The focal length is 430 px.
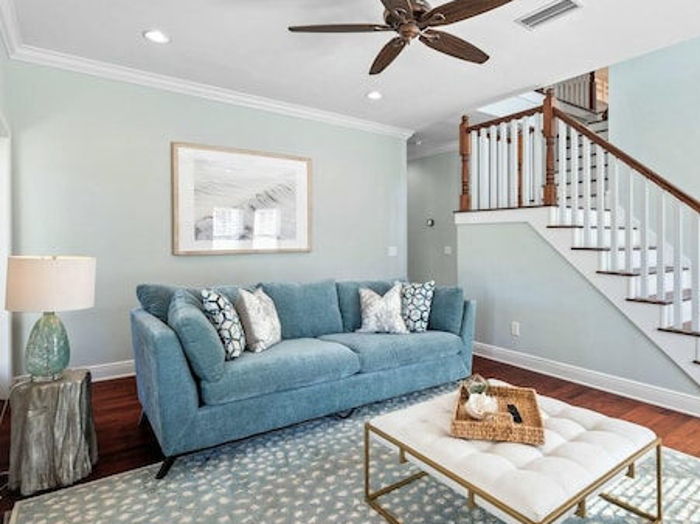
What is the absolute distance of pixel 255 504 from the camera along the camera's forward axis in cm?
198

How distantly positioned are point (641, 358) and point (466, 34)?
2.63 meters

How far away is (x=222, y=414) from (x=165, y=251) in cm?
213

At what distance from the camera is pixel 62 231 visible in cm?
365

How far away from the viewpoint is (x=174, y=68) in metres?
3.71

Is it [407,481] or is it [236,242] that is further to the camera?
[236,242]

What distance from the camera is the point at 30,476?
2162 mm

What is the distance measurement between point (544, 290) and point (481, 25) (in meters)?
2.19

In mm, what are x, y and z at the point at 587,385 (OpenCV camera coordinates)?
(1912, 989, 3307)

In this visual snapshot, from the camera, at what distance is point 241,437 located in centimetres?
241

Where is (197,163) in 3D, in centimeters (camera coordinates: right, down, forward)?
(-135, -90, 411)

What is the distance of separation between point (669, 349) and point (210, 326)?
2968 mm

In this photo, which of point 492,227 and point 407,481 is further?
point 492,227

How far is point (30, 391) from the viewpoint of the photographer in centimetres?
217

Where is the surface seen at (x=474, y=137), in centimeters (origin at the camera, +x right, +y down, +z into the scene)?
(129, -128, 430)

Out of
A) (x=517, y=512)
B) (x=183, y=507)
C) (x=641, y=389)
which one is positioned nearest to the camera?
(x=517, y=512)

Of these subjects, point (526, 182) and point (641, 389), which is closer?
point (641, 389)

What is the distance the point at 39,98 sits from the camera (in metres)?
3.56

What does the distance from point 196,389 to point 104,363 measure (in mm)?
1987

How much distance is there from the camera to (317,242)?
484cm

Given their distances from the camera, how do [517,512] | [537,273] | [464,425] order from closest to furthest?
1. [517,512]
2. [464,425]
3. [537,273]

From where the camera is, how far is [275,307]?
10.2ft

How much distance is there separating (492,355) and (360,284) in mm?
1594
